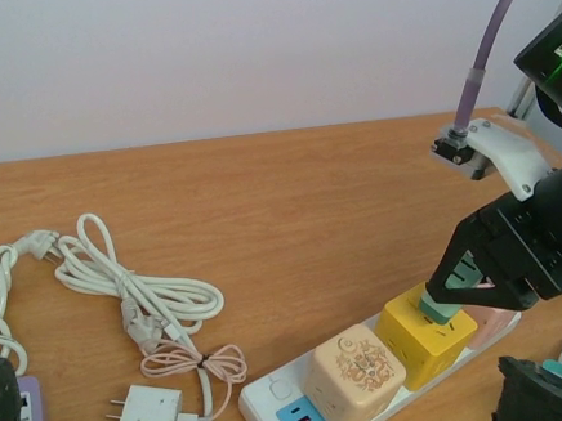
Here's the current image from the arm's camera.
Question: I want to know how far the spot at pixel (509, 304) is from the camera. [mm] Tell me briefly.
Answer: The spot at pixel (509, 304) sits 332 millimeters from the camera.

Question: Give the depth of the spot at pixel (513, 353) relative to the camera. [mm] Tell me briefly.
Answer: The depth of the spot at pixel (513, 353) is 526 millimeters.

Question: What distance separates the spot at pixel (348, 246) from the spot at pixel (404, 143) (mm)? Use a full sentence.
Answer: The distance separating the spot at pixel (348, 246) and the spot at pixel (404, 143) is roughly 266 millimeters.

Question: Would the spot at pixel (163, 191) be more than 400 millimeters from the camera in this shot?
Answer: yes

Question: Tell me how far into the scene the spot at pixel (348, 246) sits, measured from the camera. [mm] Use a full sentence.
Answer: The distance between the lens and the spot at pixel (348, 246) is 606 millimeters.

Question: i need the depth for the spot at pixel (230, 139)
[mm] Use a full sentence.
Answer: The spot at pixel (230, 139) is at a depth of 738 millimeters.

